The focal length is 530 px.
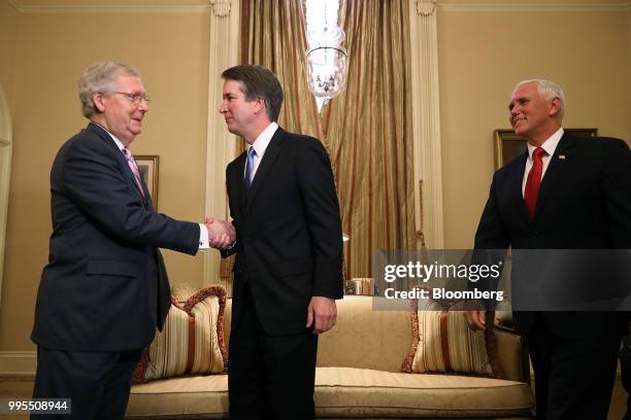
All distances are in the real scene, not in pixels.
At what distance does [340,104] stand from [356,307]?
2430 millimetres

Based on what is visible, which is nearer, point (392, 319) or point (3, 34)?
point (392, 319)

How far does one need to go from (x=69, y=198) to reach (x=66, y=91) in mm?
3864

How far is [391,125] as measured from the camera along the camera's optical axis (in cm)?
486

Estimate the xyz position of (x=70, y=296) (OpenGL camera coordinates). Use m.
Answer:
(-0.71, -0.25, -1.54)

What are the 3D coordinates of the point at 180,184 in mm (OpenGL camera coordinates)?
(-1227, 230, -4836)

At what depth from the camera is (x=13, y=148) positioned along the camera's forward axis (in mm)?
4910

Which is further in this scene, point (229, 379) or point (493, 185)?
point (493, 185)

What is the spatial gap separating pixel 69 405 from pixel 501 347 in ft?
6.66

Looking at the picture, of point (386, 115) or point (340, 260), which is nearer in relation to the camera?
point (340, 260)

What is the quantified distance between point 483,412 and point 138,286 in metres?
1.65

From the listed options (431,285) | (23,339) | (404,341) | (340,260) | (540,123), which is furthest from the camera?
(23,339)

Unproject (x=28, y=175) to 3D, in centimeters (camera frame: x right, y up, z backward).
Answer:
(-265, 32, -489)

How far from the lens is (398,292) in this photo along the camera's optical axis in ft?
10.7

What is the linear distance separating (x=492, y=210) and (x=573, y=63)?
141 inches

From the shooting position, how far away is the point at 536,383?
1.91m

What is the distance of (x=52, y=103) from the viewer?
495 centimetres

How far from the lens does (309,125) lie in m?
4.86

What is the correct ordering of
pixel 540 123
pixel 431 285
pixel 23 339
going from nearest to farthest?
pixel 540 123 → pixel 431 285 → pixel 23 339

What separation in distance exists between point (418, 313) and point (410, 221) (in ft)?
6.27

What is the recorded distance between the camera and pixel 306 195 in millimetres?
1705

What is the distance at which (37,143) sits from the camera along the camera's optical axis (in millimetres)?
4914

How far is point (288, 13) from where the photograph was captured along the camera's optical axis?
4941mm
